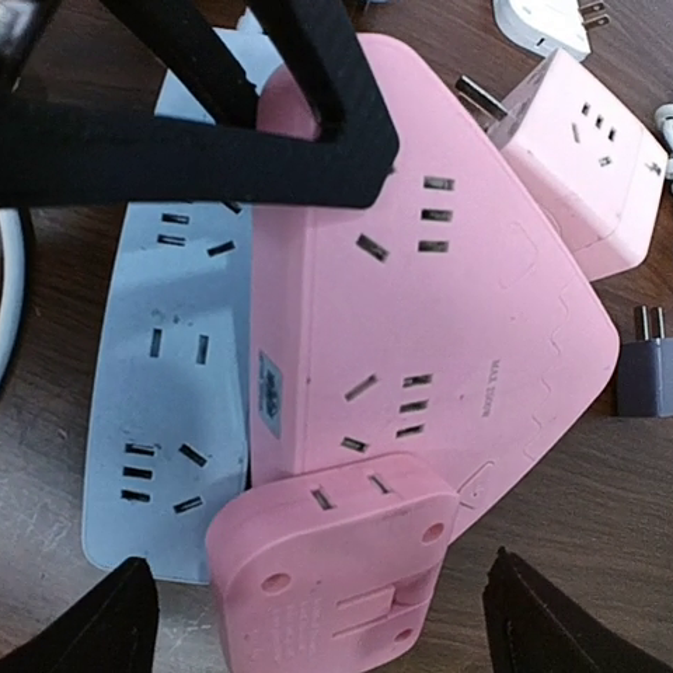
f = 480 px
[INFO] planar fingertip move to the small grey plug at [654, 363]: 13.8 cm to the right, 1.1 cm up
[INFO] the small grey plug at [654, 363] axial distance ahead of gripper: 8.1 cm
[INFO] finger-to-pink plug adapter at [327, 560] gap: 1.5 cm
